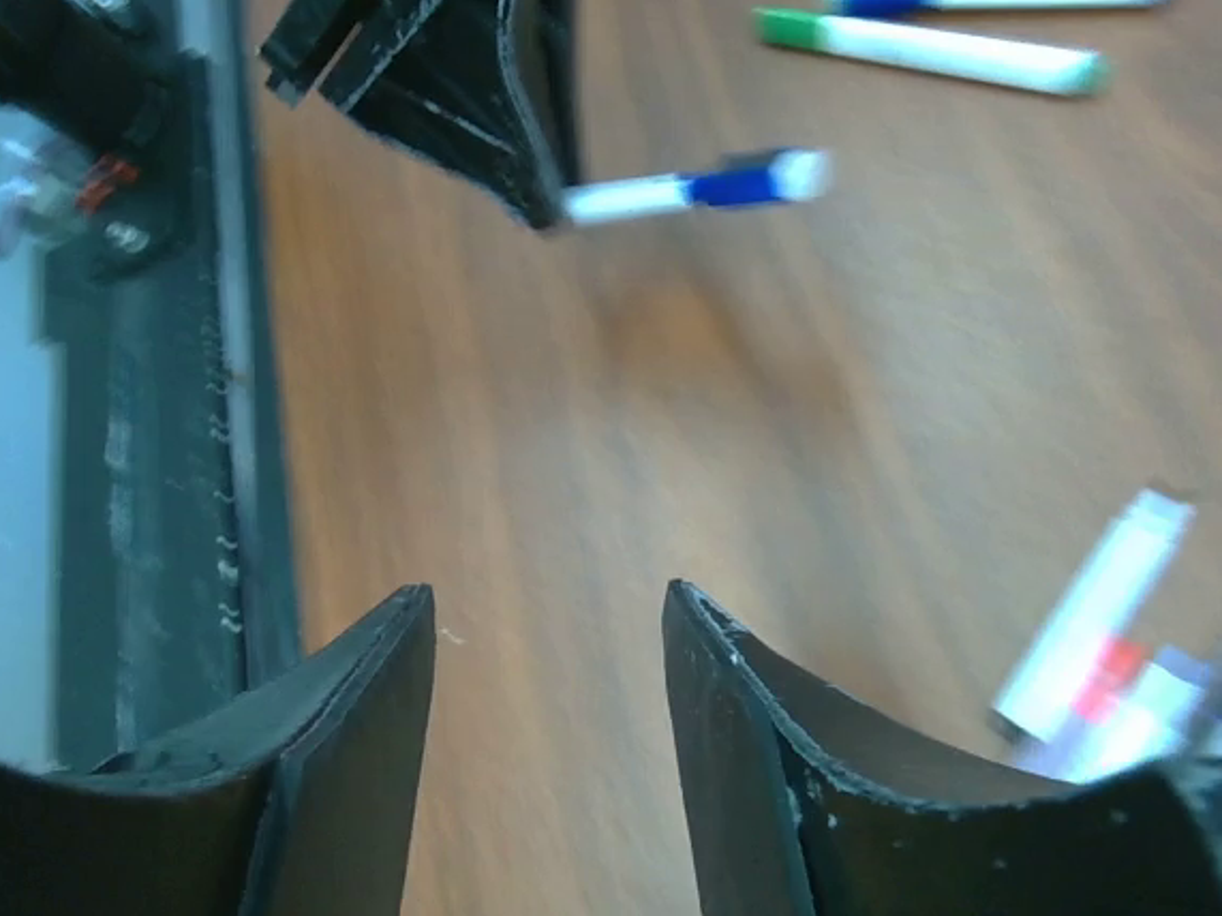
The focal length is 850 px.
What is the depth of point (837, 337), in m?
0.292
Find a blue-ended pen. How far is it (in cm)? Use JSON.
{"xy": [790, 176], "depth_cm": 20.9}
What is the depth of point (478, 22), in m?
0.199
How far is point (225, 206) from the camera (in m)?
0.450
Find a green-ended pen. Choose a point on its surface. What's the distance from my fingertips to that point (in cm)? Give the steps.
Where the fingertips would meet: pixel (546, 602), depth ≈ 14.9 cm
Green-ended pen: pixel (1019, 65), depth ≈ 28.3 cm
Ahead = object depth - fingertip depth = 28.3 - 14.9 = 13.4 cm
Right of the fingertips ≈ 16.0 cm
Down from the fingertips ≈ -16.6 cm
Total distance = √(ahead² + right² + down²) = √(13.4² + 16.0² + (-16.6)²) = 26.7 cm
